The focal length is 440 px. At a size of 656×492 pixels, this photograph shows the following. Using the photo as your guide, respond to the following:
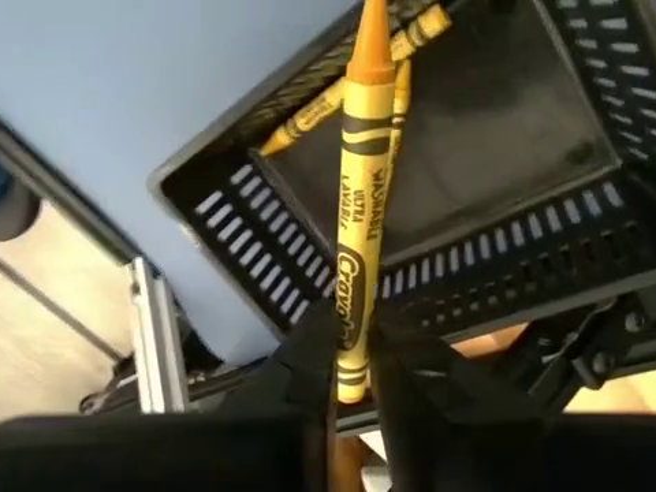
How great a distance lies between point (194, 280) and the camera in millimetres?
271

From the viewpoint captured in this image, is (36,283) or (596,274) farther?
(36,283)

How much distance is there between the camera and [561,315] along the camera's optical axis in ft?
0.539

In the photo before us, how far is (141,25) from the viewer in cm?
18.1

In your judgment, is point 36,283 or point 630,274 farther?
point 36,283

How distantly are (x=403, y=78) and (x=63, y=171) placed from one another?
0.193 m

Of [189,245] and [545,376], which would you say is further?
[189,245]

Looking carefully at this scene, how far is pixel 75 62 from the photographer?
0.198 metres

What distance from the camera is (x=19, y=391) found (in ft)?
6.101

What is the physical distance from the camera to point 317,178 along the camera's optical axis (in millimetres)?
203

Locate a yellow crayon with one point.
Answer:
(357,205)

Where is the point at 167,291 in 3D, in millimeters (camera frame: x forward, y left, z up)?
(271, 99, -28)

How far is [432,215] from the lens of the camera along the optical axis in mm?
199

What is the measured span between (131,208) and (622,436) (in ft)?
0.828

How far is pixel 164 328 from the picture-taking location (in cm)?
25.9

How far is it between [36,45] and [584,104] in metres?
0.232

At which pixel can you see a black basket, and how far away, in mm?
(537, 163), 174 mm

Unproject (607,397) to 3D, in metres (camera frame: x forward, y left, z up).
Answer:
(0.231, -0.143, -0.077)
